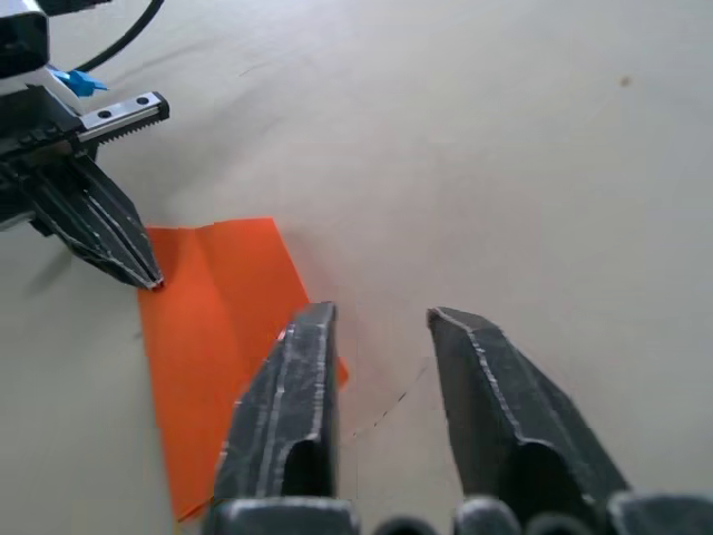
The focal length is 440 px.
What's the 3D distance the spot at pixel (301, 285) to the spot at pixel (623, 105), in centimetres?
Approximately 15.1 centimetres
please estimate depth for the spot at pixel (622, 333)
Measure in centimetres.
Approximately 13.2 centimetres
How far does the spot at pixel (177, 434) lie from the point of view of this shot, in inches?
Approximately 6.0 inches
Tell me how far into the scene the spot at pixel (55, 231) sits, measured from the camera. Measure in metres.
Approximately 0.185 metres
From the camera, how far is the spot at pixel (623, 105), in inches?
Approximately 7.0 inches
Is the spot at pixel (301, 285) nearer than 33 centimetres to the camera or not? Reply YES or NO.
YES
